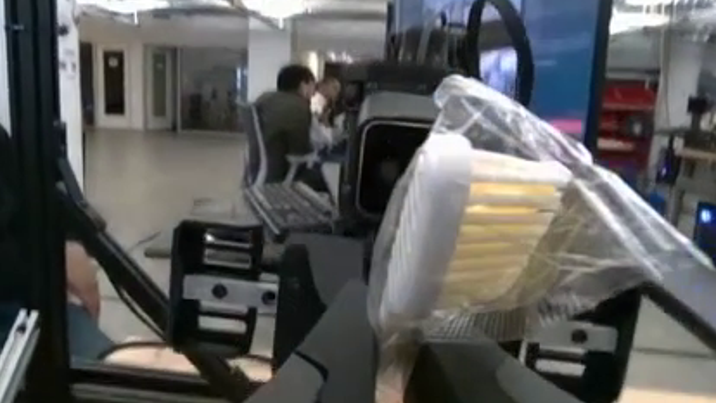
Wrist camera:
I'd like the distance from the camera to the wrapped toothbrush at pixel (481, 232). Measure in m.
0.079

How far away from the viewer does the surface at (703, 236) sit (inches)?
186.3

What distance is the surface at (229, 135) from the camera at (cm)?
534.9

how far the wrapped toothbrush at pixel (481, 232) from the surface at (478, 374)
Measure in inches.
0.8

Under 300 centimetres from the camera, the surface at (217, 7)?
No

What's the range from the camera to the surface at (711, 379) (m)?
2.787

